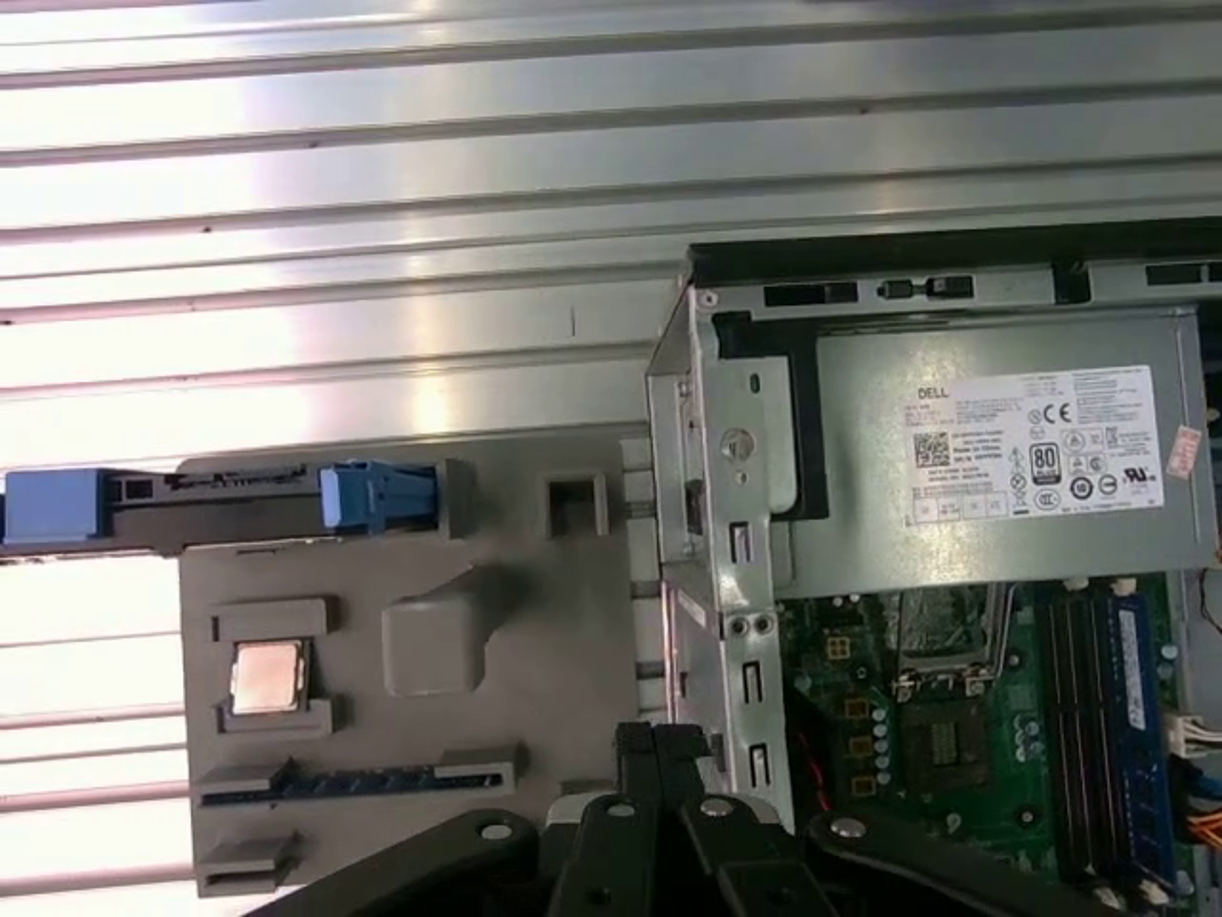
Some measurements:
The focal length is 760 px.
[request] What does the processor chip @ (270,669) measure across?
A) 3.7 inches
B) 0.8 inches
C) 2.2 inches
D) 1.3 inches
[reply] D
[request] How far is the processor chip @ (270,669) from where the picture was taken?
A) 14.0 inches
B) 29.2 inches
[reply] A
